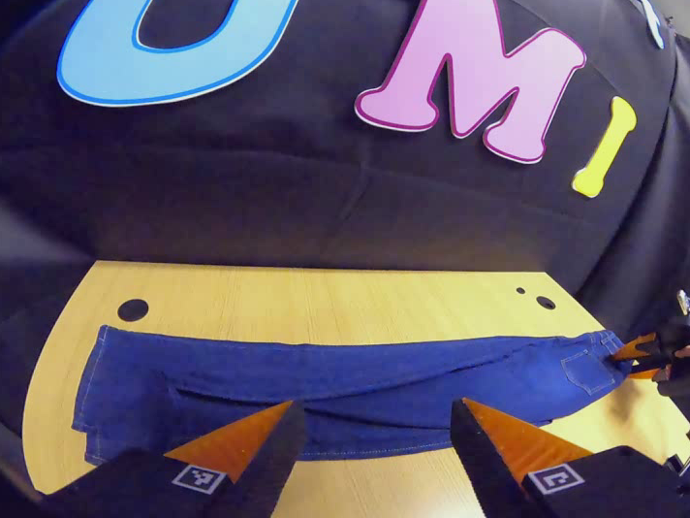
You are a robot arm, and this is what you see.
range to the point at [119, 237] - 424 mm
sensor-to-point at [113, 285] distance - 431 mm
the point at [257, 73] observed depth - 290 mm
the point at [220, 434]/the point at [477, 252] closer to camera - the point at [220, 434]
